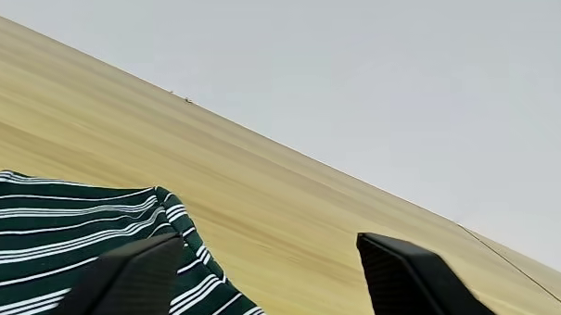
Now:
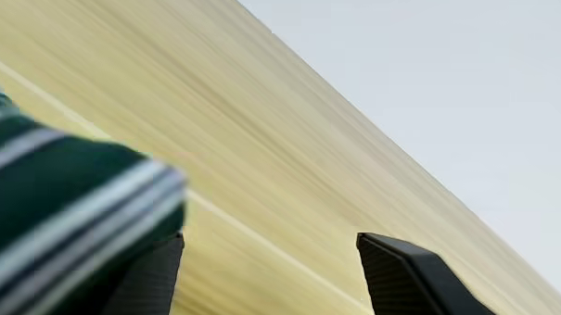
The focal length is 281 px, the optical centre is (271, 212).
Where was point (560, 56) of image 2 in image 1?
[448, 84]
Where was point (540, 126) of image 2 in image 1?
[456, 140]
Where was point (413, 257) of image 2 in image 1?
on the gripper
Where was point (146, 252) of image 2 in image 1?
on the gripper
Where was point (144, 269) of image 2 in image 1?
on the gripper
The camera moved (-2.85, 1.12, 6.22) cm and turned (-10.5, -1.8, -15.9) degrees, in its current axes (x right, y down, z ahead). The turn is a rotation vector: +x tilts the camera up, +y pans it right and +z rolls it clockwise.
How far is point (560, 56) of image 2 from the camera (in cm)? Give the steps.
Match in image 1: (448, 84)
Lens distortion: too large to triangulate
Estimated depth ≈ 45.2 cm
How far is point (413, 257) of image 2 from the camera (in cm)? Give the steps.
Match in image 1: it moves with the camera, so can't triangulate
Estimated depth ≈ 7.0 cm
